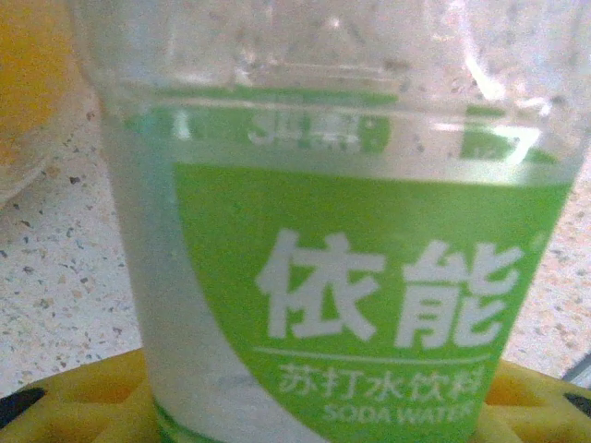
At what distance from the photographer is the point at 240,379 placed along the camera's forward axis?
2.03 inches

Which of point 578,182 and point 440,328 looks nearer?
point 440,328

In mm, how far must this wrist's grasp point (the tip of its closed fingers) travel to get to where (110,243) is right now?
72

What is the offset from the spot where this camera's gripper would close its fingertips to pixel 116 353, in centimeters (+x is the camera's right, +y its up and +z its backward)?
(-7.0, -1.7, -4.5)

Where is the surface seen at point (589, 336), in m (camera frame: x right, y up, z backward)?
(0.102, -0.040, -0.124)

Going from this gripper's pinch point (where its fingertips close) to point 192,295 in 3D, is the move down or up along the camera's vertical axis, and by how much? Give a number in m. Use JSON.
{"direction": "up", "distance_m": 0.024}

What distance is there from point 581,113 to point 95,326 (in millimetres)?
169

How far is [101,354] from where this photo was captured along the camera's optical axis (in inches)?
5.44

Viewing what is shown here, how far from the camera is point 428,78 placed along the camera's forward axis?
89mm

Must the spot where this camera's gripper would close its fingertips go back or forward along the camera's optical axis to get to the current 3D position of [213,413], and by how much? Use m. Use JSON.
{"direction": "back", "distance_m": 0.039}

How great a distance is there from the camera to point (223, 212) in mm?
47

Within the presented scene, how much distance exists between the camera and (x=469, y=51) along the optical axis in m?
0.087

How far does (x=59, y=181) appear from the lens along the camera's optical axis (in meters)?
0.109

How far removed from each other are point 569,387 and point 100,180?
0.409 ft

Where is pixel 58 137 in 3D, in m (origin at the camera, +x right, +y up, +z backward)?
(-0.069, 0.025, -0.104)

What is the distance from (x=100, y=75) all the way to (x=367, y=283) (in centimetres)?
9.6

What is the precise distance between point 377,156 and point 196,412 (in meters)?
0.046

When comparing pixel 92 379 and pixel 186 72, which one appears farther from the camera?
pixel 186 72

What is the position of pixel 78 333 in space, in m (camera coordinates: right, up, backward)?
(-0.082, -0.042, -0.134)

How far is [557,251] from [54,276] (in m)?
0.167

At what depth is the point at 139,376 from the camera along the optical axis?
0.229 ft

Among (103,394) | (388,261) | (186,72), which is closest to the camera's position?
(388,261)

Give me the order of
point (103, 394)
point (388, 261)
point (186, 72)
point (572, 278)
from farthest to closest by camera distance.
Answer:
1. point (572, 278)
2. point (186, 72)
3. point (103, 394)
4. point (388, 261)

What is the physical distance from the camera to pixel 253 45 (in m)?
0.087

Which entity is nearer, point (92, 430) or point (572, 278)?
point (92, 430)

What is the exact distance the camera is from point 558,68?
8.9 cm
